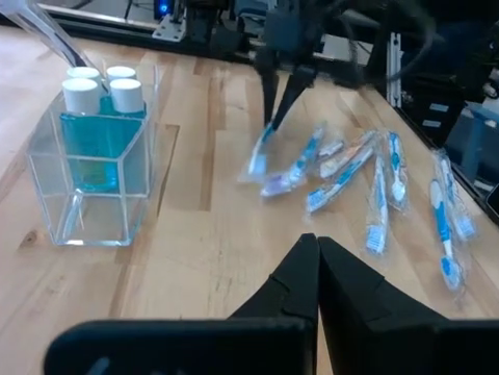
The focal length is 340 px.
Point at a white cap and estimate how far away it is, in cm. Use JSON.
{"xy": [124, 88], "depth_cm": 21.0}
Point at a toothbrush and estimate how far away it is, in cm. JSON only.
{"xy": [452, 272], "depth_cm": 26.4}
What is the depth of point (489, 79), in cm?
77.0
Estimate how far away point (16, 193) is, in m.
0.255
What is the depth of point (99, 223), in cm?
25.0
